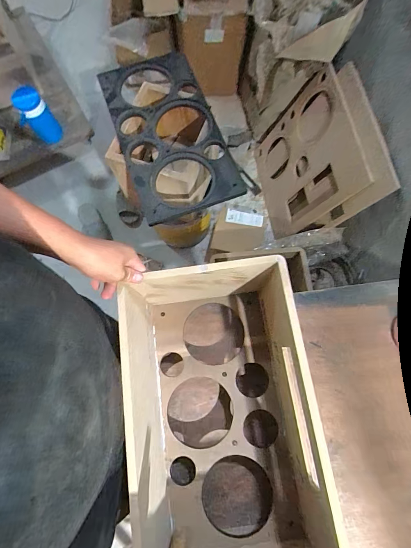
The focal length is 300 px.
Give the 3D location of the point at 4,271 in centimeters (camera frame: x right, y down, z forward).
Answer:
(-15.5, -0.2, 22.8)

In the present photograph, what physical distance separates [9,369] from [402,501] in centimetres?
81.2

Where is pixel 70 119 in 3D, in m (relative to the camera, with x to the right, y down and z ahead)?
(-0.583, -0.666, 1.273)

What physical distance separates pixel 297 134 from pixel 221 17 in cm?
49.8

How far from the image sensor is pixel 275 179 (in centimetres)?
127.2

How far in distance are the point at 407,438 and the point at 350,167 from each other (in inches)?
29.87

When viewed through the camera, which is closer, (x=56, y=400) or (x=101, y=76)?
(x=56, y=400)

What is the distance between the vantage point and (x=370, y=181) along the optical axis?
88.2cm

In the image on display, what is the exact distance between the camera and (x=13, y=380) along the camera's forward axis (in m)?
0.21

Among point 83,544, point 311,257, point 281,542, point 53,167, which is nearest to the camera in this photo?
point 83,544

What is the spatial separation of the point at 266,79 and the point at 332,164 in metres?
0.44

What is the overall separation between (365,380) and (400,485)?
0.717 feet

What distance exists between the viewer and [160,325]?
2.291ft

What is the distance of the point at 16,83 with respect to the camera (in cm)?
128.9

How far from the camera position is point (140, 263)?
48.9cm

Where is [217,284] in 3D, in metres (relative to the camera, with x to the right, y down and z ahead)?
(0.024, 0.022, 0.596)

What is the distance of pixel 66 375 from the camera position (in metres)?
0.25

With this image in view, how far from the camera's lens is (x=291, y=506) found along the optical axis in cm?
58.9

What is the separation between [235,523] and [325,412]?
309mm

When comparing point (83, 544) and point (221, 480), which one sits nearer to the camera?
point (83, 544)

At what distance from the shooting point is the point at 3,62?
1.23 m

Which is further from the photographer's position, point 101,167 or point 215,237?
point 101,167

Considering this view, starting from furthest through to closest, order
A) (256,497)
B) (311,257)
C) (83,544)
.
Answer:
1. (311,257)
2. (256,497)
3. (83,544)
